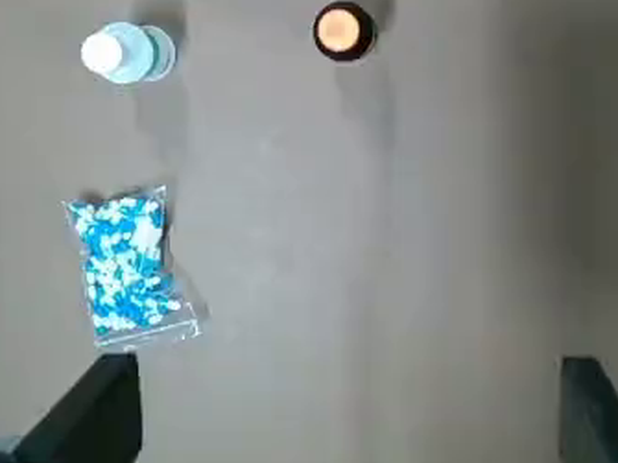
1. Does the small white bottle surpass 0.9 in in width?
yes
